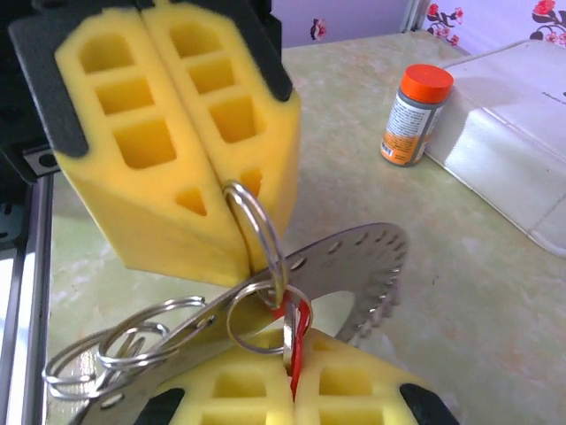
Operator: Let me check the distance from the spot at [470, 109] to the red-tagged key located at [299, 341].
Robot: 38.0 cm
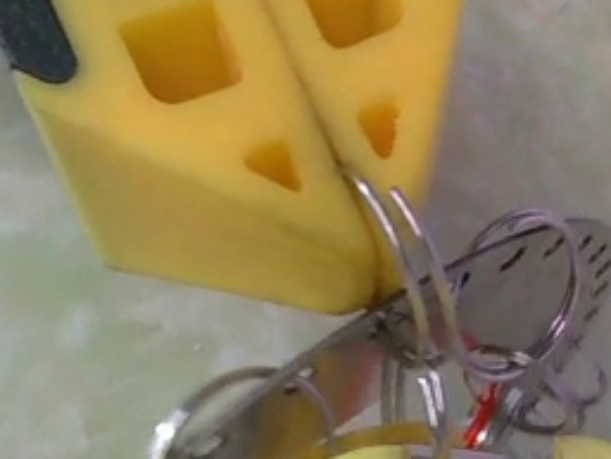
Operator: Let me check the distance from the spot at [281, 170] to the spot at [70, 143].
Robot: 2.1 cm
